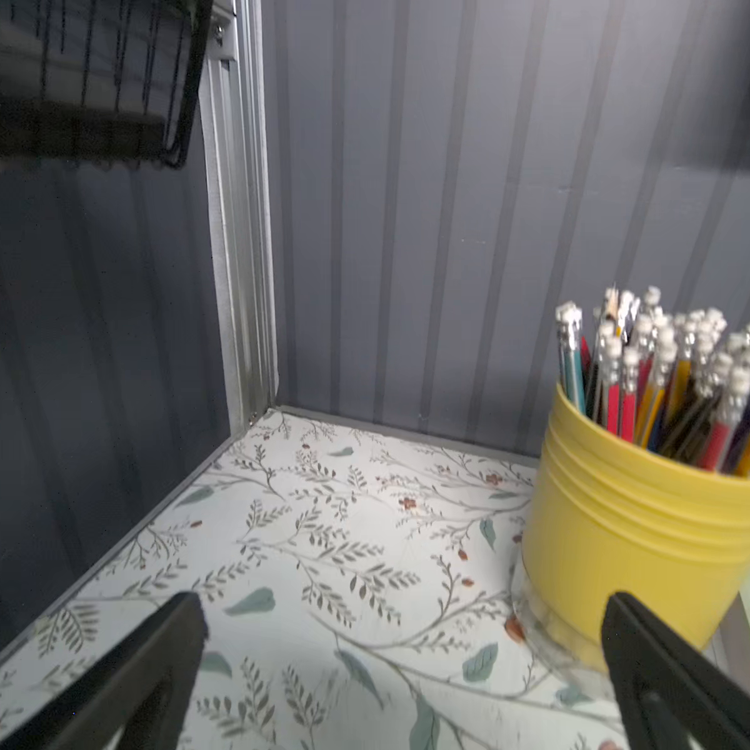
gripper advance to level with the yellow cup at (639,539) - 7.5 cm
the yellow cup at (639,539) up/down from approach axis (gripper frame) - Down: 5.9 cm
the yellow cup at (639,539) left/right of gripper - Right
